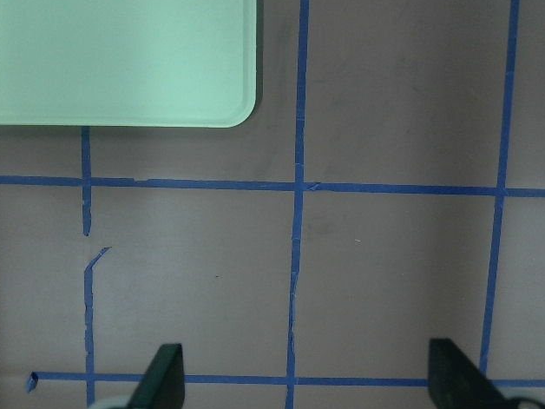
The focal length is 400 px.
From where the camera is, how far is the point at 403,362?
498 mm

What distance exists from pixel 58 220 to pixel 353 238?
346 mm

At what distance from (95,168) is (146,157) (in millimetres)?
59

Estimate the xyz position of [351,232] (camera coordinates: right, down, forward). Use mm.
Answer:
(93, 33, 477)

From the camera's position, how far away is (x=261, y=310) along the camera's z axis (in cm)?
48.6

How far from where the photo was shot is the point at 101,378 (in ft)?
1.613

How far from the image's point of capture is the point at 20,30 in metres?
0.440

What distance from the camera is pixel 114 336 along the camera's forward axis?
0.486 meters

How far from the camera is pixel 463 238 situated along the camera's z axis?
481 millimetres

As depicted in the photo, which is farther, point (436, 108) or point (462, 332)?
point (462, 332)

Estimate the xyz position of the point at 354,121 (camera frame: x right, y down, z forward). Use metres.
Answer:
(0.094, -0.095, 0.462)

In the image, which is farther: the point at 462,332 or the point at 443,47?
the point at 462,332

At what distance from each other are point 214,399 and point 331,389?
145mm

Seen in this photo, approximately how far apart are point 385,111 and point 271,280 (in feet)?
0.781

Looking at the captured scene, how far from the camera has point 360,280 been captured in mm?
484

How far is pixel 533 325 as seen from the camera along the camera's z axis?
19.54 inches

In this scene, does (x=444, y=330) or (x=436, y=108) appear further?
(x=444, y=330)

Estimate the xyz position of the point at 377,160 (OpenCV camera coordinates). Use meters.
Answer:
(0.122, -0.051, 0.468)

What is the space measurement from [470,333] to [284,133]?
33.6 cm

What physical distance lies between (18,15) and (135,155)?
0.195 meters

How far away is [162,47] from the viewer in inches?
17.54
